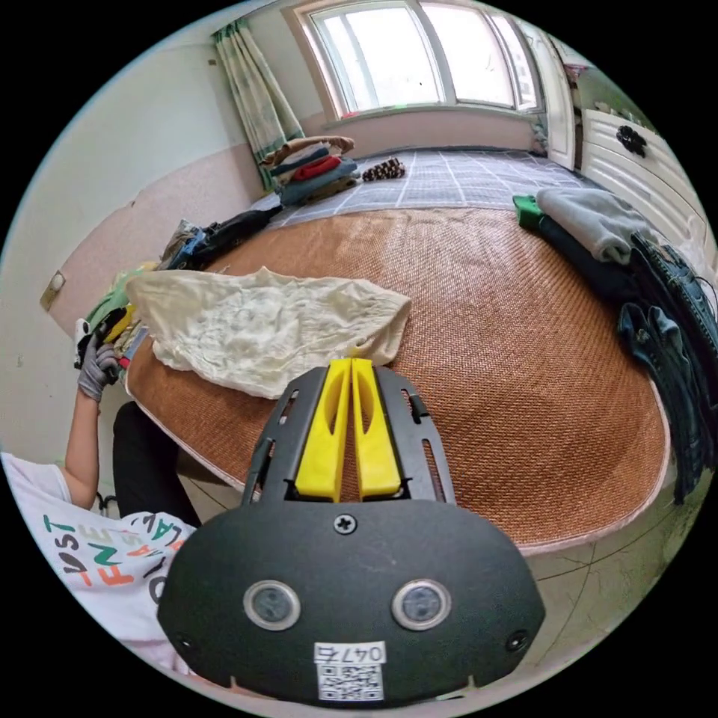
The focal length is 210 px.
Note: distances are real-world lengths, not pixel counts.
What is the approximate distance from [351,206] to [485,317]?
82.0cm

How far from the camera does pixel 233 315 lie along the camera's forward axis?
0.481m

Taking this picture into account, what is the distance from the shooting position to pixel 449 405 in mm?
272

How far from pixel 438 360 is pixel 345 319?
0.178 metres

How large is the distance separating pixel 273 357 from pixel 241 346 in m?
0.099

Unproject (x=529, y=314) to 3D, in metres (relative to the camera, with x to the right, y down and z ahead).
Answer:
(0.316, -0.098, 0.317)

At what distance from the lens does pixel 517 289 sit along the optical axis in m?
0.350

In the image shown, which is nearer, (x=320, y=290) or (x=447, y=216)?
(x=320, y=290)

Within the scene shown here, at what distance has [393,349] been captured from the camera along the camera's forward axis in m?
0.323

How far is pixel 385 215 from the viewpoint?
25.91 inches

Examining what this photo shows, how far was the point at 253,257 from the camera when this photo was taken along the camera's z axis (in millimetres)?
719

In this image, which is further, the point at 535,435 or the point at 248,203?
the point at 248,203

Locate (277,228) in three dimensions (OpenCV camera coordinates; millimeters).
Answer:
(-404, -662, 844)

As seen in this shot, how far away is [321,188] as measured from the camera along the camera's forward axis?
0.928 m

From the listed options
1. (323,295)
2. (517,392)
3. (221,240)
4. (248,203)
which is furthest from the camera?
(248,203)

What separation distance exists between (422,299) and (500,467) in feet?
1.052

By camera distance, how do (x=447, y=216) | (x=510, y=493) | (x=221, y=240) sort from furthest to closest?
(x=221, y=240)
(x=447, y=216)
(x=510, y=493)

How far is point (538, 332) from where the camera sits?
11.55 inches

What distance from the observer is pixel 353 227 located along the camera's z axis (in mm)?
643

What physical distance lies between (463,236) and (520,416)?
50.7 centimetres

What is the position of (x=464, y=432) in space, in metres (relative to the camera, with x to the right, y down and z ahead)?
(0.137, 0.088, 0.253)

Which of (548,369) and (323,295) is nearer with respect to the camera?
(548,369)

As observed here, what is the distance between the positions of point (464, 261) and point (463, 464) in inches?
17.27
